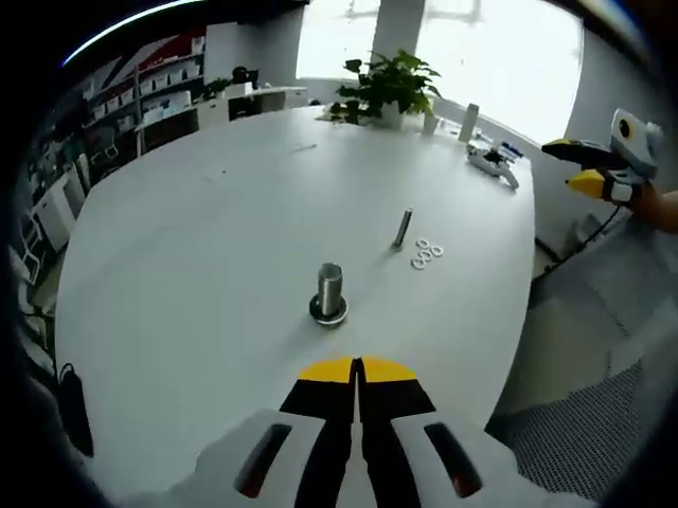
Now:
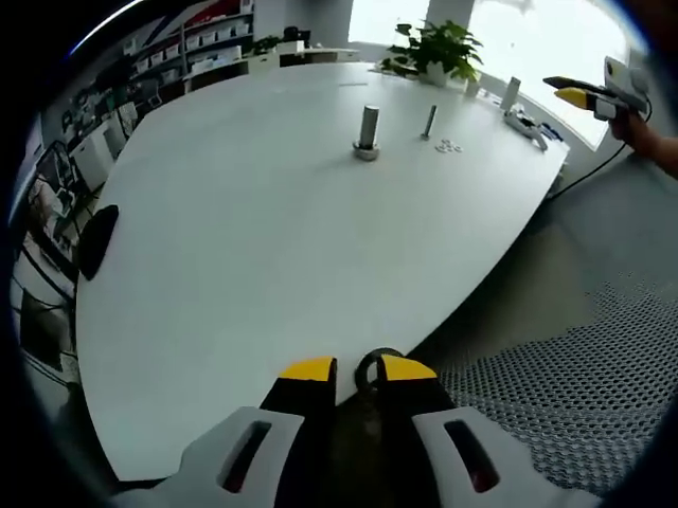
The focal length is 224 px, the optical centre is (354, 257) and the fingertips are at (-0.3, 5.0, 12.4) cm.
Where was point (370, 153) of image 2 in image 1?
[335, 319]
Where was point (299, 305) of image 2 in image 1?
out of view
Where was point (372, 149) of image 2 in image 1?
[337, 313]
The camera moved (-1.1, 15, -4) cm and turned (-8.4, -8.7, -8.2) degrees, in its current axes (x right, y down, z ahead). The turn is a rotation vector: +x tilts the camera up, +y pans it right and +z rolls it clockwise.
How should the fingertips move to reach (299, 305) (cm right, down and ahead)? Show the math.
Same point in image 1: out of view, so can't triangulate
Depth by eye ≈ 14.8 cm
Right of the camera ≈ -3.8 cm
Down from the camera ≈ 3.2 cm
Offset = (right, down, depth) - fingertips = (-3.8, 3.2, 14.8) - (-0.3, 5.0, 12.4) = (-3.5, -1.8, 2.4) cm
Between the fingers? no
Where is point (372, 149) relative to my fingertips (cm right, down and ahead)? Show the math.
Same point in image 1: (337, 313)
Lens distortion: too large to triangulate
Depth by eye ≈ 24.7 cm
Right of the camera ≈ 2.2 cm
Down from the camera ≈ -13.0 cm
Offset = (right, down, depth) - fingertips = (2.2, -13.0, 24.7) - (-0.3, 5.0, 12.4) = (2.5, -18.0, 12.3) cm
Between the fingers? no
